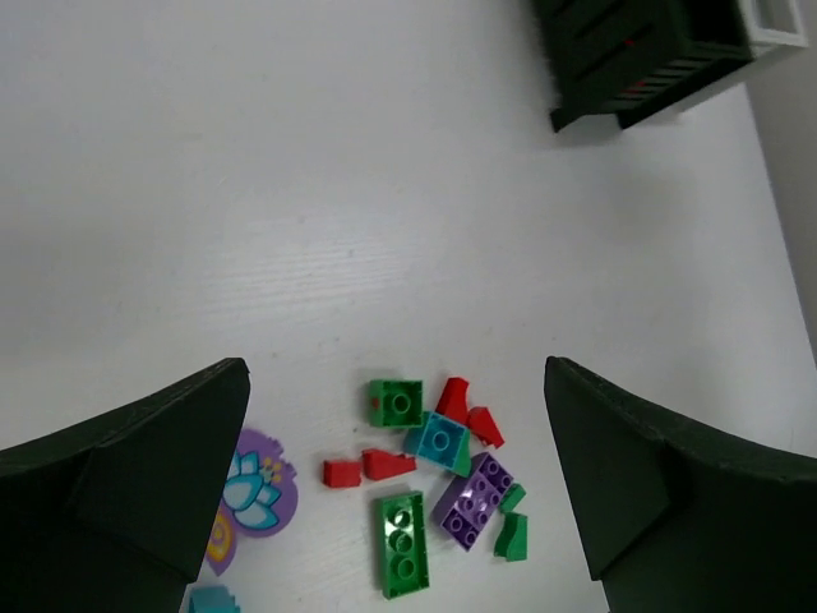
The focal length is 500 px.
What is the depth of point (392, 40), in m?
0.40
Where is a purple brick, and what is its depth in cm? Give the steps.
Pixel: (469, 501)
Endpoints: (448, 533), (496, 462)
Apparent size = √((496 - 448)² + (533 - 462)²) = 86 px
Actual size ≈ 6.1 cm
Depth = focal length · actual size / apparent size = 500 · 6.1 / 86 = 35.5 cm
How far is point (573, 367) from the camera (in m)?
0.13
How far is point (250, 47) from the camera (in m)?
0.34
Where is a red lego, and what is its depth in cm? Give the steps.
Pixel: (381, 465)
Endpoints: (363, 464), (415, 464)
Apparent size = 415 - 363 = 52 px
Actual size ≈ 3.6 cm
Depth = focal length · actual size / apparent size = 500 · 3.6 / 52 = 34.6 cm
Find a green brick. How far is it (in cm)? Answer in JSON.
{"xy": [401, 524], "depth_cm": 33.7}
